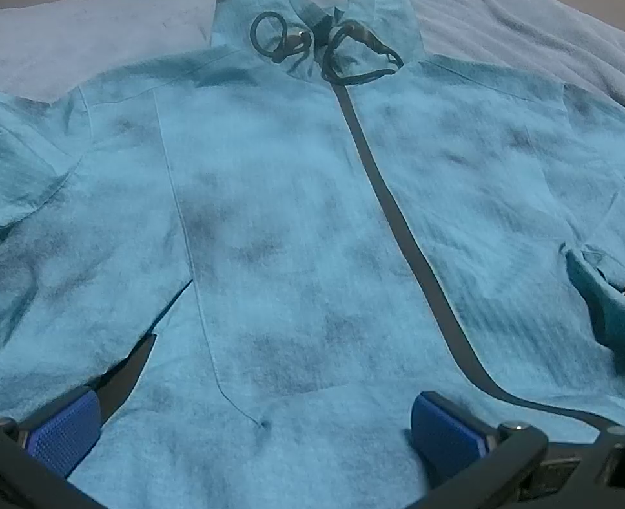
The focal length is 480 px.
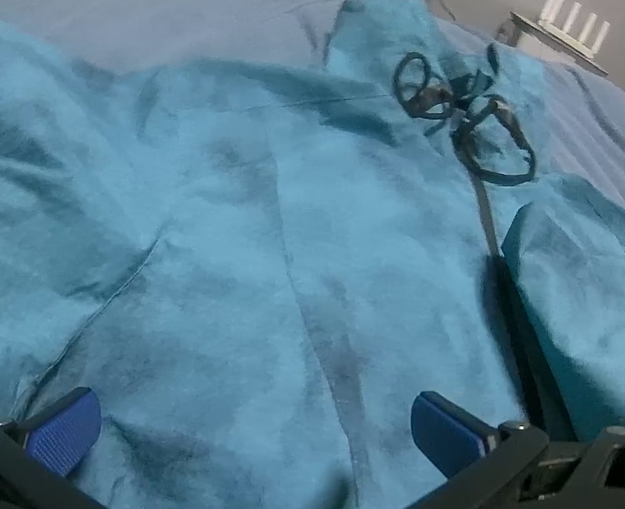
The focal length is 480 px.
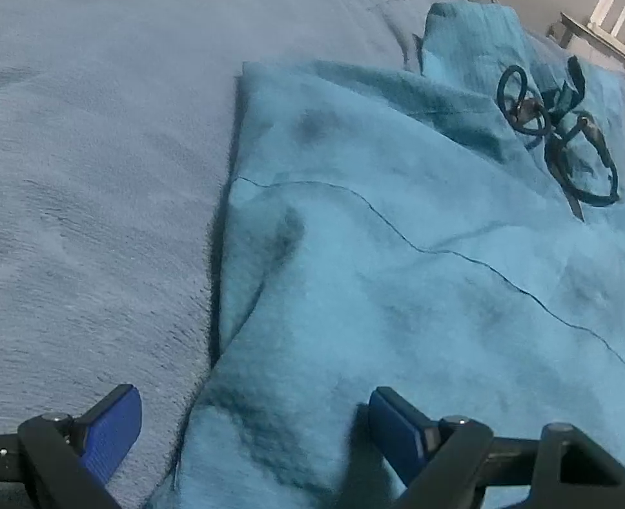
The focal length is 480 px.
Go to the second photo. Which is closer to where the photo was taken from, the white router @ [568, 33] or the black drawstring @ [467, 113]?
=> The black drawstring, I think.
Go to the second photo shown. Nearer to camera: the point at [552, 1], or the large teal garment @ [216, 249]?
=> The large teal garment @ [216, 249], I think.
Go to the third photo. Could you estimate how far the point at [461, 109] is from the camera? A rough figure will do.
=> About 36 centimetres.
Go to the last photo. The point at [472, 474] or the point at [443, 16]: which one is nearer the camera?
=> The point at [472, 474] is the nearer one.
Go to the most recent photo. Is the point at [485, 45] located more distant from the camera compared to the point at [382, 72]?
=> Yes
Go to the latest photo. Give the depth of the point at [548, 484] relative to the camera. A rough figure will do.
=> I'd estimate 7 centimetres.
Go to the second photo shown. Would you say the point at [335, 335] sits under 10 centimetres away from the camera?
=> No
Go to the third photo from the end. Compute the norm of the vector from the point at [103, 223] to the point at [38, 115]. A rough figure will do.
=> About 22 centimetres apart.
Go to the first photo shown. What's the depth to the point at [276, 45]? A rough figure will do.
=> Roughly 56 centimetres.
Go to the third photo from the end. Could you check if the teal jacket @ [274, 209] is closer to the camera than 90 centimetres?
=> Yes
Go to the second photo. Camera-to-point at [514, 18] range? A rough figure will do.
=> Maybe 167 centimetres.
